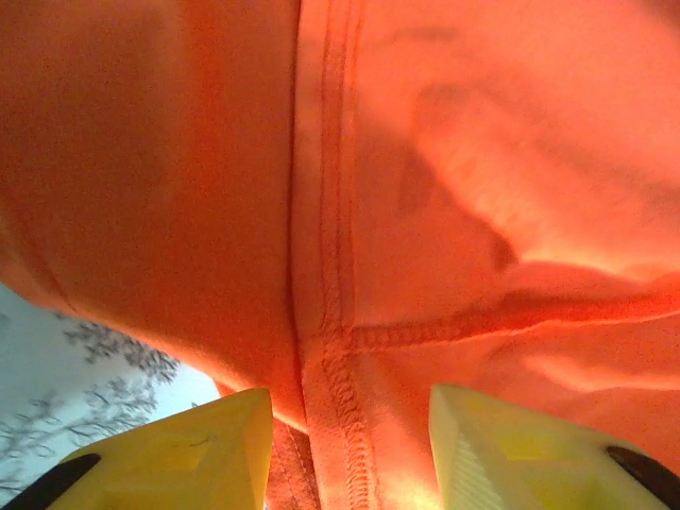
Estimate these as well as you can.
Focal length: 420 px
nearer to lens (the spot at (397, 472) / the spot at (2, 312)) = the spot at (2, 312)
nearer item, the spot at (539, 434) vs the spot at (199, 388) = the spot at (539, 434)
the spot at (343, 443) depth = 130 millimeters
the spot at (275, 344) to the spot at (199, 388) straight line = 26 millimeters
